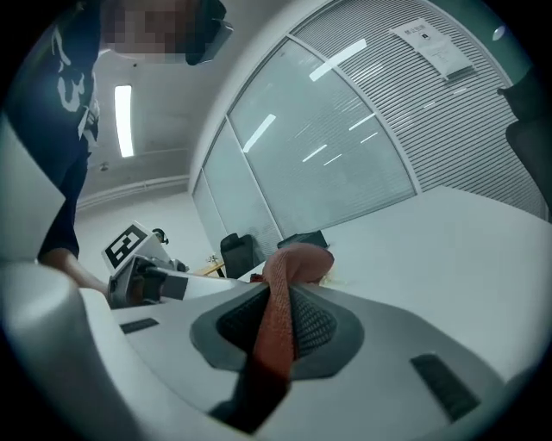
Q1. Guess how far the surface at x=231, y=263 is from the lens. In meters, please.
A1. About 1.48 metres.

Q2. Would you say the surface at x=264, y=249 lies more than 0.8 metres from where the camera is? Yes or no?
A2. Yes.

Q3. distance from camera to the surface at x=178, y=125? In meters, please.
A3. About 1.85 metres.

